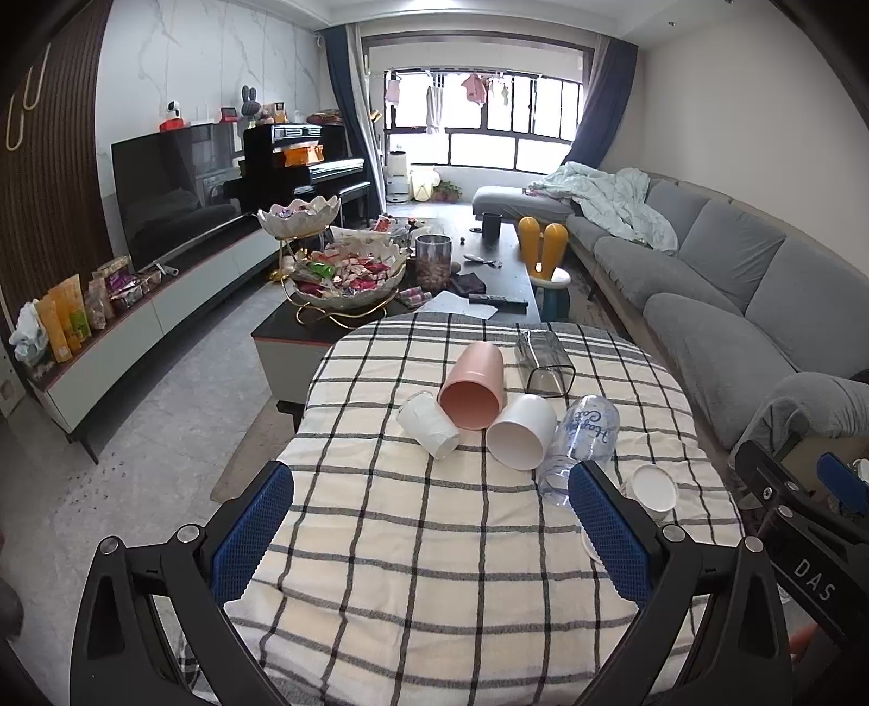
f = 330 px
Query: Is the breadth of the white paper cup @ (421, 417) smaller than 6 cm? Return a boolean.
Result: True
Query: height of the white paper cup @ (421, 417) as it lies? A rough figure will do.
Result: 5 cm
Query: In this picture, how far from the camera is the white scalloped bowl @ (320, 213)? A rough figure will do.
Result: 62 cm
